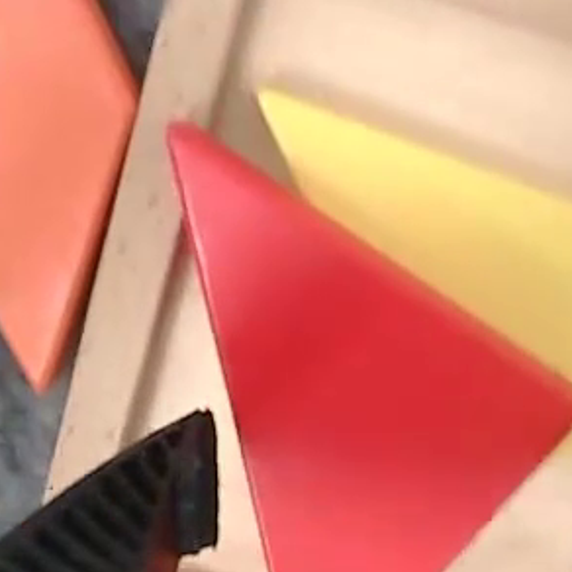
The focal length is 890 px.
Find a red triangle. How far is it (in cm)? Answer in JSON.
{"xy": [392, 420], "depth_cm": 11.9}
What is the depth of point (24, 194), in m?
0.131
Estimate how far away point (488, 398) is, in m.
0.117
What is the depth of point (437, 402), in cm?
11.8
